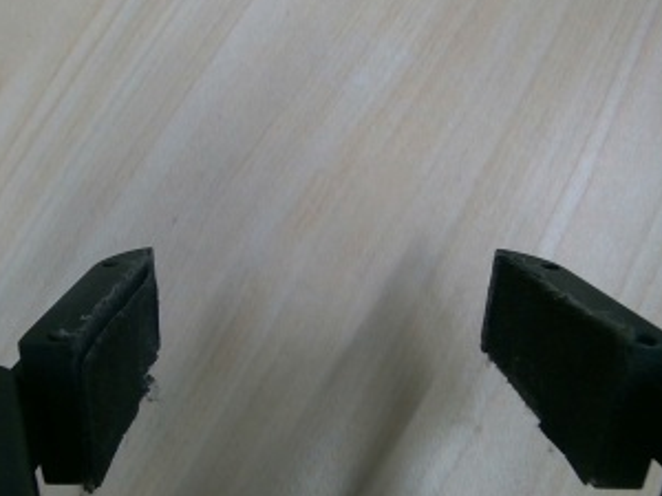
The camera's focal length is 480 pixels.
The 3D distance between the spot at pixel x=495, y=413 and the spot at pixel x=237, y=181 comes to 3.5in.
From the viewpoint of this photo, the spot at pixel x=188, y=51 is 5.3in away.
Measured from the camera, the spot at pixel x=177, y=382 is 4.7in away.
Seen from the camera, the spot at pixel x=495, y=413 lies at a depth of 4.9in.
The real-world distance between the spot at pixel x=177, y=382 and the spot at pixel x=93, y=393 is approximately 2.2in.
